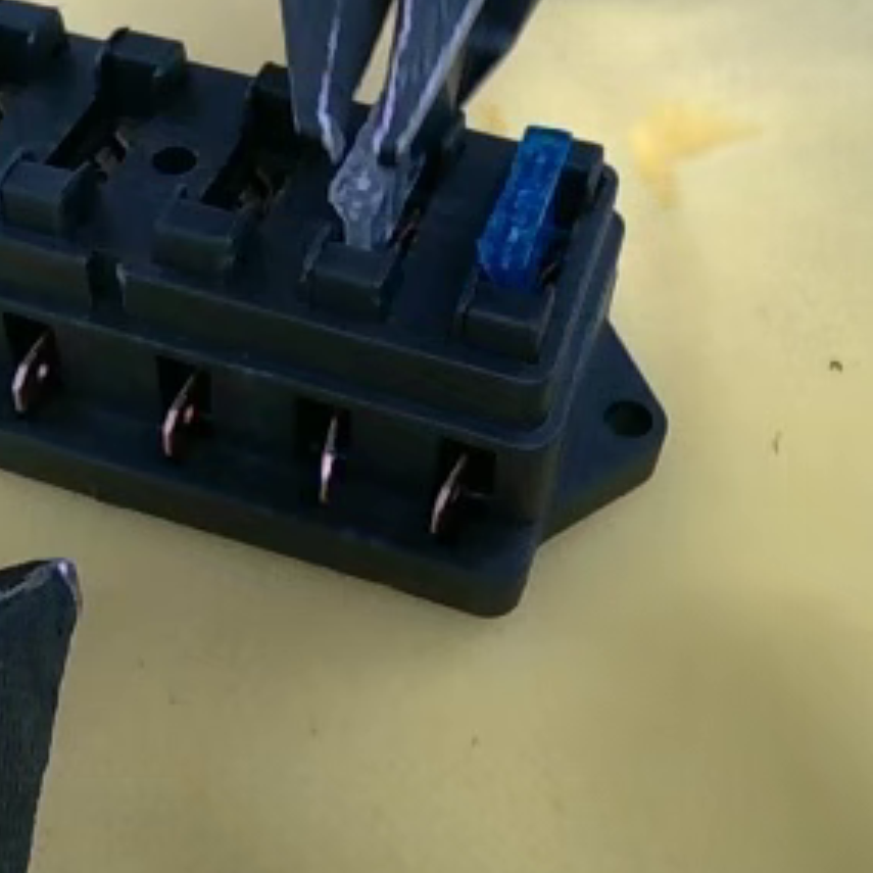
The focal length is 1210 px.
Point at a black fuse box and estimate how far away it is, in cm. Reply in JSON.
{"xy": [41, 249], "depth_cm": 12.0}
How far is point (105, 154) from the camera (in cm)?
13.4
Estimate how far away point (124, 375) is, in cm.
12.8
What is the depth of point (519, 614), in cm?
12.8
